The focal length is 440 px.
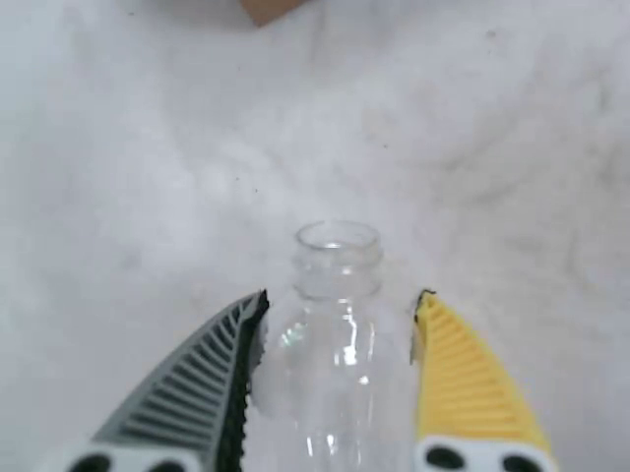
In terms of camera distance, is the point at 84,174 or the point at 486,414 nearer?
the point at 486,414

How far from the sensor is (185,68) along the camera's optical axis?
159 millimetres

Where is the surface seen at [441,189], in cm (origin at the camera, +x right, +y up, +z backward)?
(4.1, 1.6, -14.7)

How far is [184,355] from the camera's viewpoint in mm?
104

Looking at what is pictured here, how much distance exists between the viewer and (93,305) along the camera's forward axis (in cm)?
16.5

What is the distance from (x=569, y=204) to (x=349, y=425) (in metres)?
0.098

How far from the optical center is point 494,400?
0.091m

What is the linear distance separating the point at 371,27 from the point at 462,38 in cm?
3.0

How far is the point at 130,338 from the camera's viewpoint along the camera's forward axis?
16.3 cm

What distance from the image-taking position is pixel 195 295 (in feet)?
0.522

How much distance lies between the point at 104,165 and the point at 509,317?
0.151m

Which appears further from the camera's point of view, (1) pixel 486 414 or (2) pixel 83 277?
(2) pixel 83 277

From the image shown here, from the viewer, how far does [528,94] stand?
0.471 ft

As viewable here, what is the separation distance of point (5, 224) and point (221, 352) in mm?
120

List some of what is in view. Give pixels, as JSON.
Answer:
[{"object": "clear bottle", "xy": [339, 324]}]

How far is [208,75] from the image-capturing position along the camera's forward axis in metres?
0.158

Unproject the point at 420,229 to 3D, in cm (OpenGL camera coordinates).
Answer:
(3.5, 0.2, -14.8)
